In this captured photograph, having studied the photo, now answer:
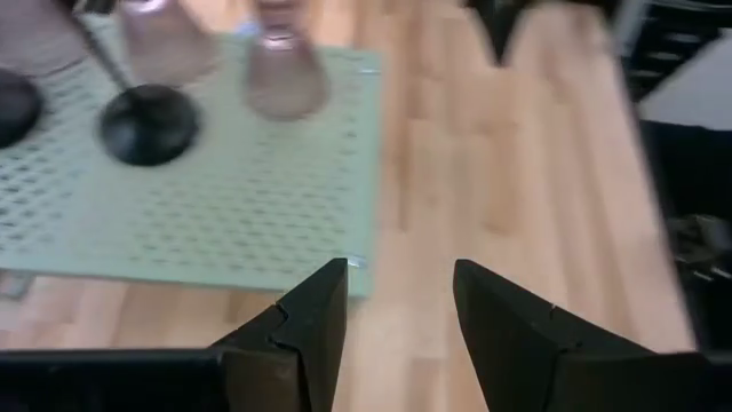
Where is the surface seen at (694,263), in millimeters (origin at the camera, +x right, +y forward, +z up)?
(392, 441, -65)

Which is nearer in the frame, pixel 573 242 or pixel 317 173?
pixel 317 173

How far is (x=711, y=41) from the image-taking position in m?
0.70

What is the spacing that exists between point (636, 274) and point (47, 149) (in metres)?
0.63

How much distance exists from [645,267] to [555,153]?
0.18 metres

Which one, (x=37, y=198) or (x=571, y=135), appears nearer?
(x=37, y=198)

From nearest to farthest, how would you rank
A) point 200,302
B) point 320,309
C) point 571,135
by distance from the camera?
1. point 320,309
2. point 200,302
3. point 571,135

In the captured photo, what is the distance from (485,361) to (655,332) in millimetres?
467

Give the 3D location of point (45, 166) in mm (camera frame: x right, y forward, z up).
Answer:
(-260, 294, 35)

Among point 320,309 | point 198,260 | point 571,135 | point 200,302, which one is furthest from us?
point 571,135

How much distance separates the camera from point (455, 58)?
58.9 centimetres

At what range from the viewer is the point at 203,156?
31.4 cm

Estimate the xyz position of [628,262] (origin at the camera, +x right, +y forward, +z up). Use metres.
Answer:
(0.325, 0.460, -0.067)

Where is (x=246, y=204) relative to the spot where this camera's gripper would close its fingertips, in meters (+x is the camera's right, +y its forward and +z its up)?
(-0.107, 0.183, 0.023)

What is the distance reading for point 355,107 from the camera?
1.153ft

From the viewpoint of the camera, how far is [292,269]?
0.892 feet

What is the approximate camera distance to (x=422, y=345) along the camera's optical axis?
39.0cm

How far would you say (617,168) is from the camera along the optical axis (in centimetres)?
52.6

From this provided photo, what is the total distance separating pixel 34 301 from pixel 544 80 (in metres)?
0.72

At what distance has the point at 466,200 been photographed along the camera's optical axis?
0.48 meters

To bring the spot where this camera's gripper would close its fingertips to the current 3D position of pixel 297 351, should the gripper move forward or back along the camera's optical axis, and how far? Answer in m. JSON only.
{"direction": "back", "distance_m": 0.052}

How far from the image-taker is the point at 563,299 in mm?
430

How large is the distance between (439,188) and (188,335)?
1.092 ft

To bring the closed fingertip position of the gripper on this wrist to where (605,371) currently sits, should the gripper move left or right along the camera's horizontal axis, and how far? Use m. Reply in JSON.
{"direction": "right", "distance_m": 0.021}

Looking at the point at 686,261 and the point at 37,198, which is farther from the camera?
the point at 686,261

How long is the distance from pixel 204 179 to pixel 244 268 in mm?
86

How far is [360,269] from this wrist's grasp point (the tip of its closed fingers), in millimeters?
172
